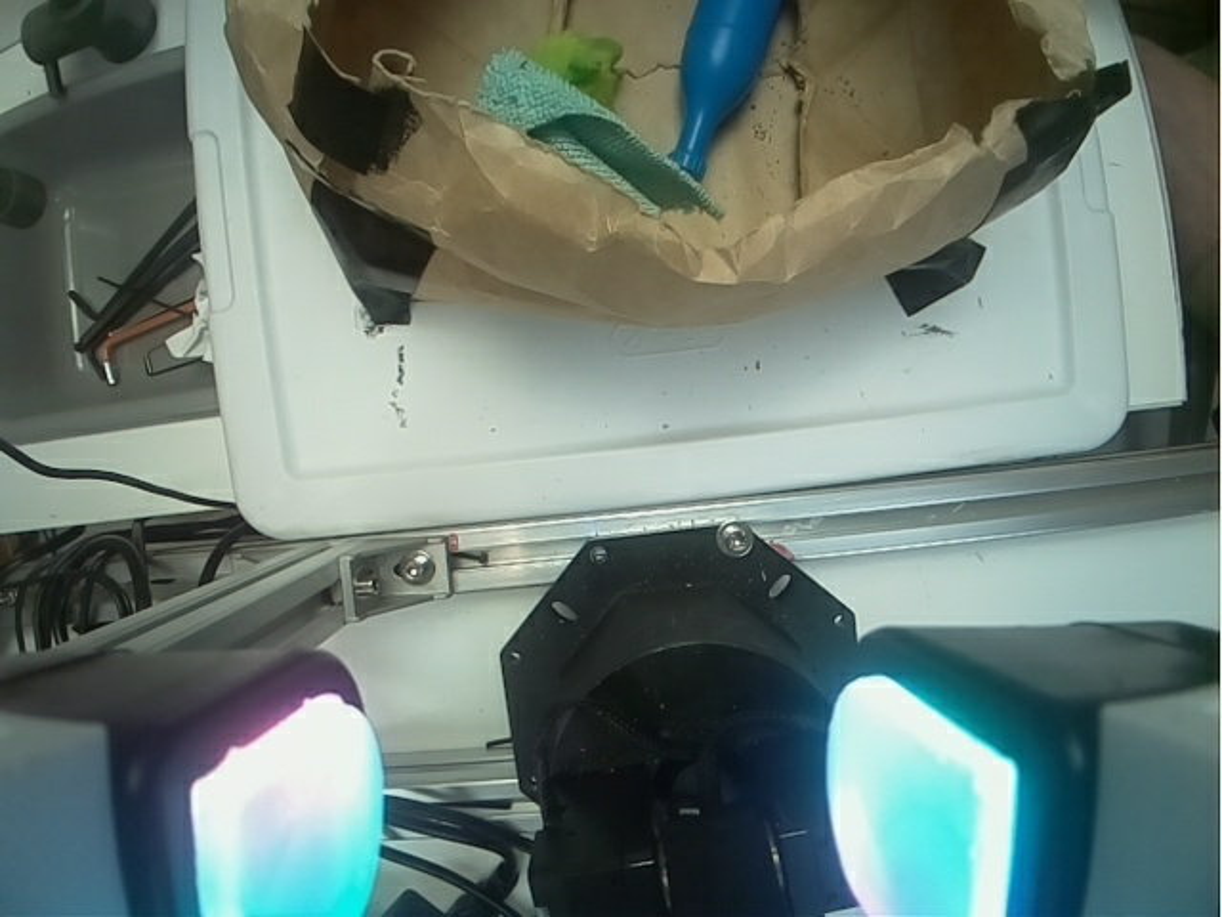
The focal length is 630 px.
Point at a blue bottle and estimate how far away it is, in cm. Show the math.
Position in the image: (728, 42)
Endpoints: (683, 70), (750, 93)
Span in pixels = √((750 - 683)² + (93 - 70)²) = 71 px
Actual span ≈ 3.2 cm
Depth = focal length · actual span / span in pixels = 630 · 3.2 / 71 = 28.4 cm
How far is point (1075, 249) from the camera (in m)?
0.276
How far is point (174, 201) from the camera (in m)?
0.336
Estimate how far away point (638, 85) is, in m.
0.287
